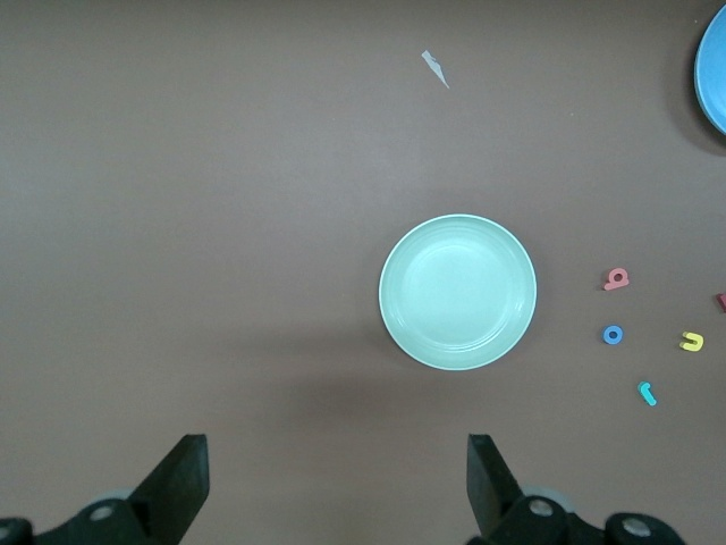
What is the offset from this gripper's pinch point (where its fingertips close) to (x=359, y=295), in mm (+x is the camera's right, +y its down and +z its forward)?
(1, -38, 411)

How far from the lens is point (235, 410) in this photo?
1.940 ft

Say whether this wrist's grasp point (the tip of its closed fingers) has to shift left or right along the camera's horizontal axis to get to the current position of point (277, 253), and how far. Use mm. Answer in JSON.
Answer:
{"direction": "left", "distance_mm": 105}

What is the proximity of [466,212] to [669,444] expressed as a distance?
42.1 centimetres

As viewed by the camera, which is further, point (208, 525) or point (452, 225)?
point (208, 525)

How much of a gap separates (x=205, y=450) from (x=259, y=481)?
504mm

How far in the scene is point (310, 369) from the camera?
0.58 m

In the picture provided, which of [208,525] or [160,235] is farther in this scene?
[208,525]

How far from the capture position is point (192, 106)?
55.3cm

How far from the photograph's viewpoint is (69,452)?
0.60m

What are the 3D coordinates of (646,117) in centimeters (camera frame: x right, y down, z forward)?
(35.3, -20.2, 55.1)

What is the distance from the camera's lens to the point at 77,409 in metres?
0.59

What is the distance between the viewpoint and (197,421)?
59.3 cm

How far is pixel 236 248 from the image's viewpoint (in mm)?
570

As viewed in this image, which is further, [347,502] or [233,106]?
[347,502]

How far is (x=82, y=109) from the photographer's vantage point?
55.4 centimetres

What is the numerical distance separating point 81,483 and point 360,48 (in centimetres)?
69.1

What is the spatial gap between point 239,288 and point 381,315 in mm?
189

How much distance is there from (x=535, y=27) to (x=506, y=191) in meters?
0.20

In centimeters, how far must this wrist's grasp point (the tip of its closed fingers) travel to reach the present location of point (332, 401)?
43.9

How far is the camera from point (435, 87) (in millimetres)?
549

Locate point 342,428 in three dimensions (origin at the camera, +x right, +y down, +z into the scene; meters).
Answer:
(-0.033, 0.204, 0.593)

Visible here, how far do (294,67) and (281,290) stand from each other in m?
0.28

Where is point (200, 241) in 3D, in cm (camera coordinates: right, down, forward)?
(-21.6, -4.7, 57.0)

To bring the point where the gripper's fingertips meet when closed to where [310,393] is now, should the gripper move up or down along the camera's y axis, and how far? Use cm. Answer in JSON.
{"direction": "down", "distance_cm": 9.3}
